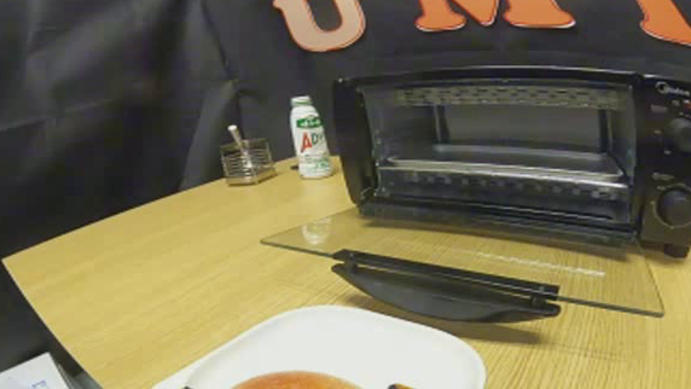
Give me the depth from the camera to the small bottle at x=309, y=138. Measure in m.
Approximately 0.76 m
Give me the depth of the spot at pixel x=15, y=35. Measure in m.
Approximately 0.65 m
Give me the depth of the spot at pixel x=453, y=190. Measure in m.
Approximately 0.39 m
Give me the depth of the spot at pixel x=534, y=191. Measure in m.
Approximately 0.34 m
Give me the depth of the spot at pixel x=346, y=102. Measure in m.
Approximately 0.41 m
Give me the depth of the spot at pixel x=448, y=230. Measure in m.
Approximately 0.39 m
